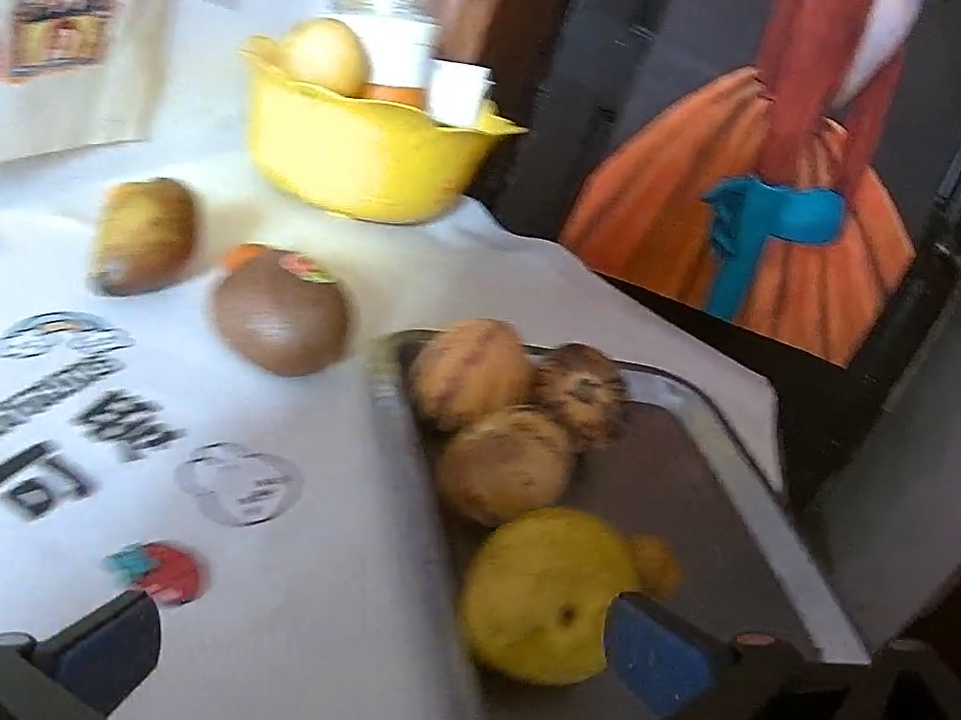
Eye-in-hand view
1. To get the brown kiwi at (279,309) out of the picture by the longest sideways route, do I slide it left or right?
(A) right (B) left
(A)
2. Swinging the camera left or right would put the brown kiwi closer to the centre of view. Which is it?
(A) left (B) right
(A)
